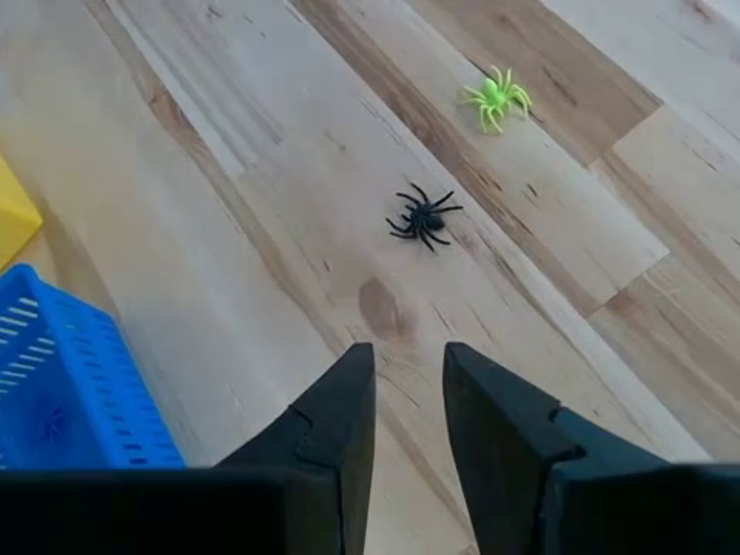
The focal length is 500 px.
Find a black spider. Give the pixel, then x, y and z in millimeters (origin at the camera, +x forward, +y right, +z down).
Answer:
(423, 216), at (233, 25, -28)

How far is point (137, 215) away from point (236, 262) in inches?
2.89

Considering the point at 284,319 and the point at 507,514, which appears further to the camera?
the point at 284,319

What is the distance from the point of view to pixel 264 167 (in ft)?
0.88

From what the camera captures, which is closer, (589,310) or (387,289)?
(589,310)

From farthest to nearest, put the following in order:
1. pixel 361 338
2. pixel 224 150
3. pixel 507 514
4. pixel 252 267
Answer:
pixel 224 150 > pixel 252 267 > pixel 361 338 > pixel 507 514

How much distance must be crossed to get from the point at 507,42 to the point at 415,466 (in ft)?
0.67

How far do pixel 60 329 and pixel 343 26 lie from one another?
0.677ft

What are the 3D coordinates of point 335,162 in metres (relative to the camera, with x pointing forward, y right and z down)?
(0.255, -0.018, -0.058)

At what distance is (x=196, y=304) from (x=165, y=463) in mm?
79

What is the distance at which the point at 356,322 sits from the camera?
234mm

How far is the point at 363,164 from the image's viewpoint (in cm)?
25.1

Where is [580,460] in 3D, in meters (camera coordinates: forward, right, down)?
(0.060, 0.025, 0.022)

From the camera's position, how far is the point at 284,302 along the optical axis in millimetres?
247

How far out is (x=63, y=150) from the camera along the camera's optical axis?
0.31 metres

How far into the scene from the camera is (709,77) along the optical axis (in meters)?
0.21

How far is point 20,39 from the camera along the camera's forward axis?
0.34m

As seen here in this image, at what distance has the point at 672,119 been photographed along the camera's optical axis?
0.21 meters

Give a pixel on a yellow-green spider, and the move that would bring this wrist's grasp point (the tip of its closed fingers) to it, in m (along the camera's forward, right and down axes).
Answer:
[497, 97], offset (0.126, 0.050, -0.103)
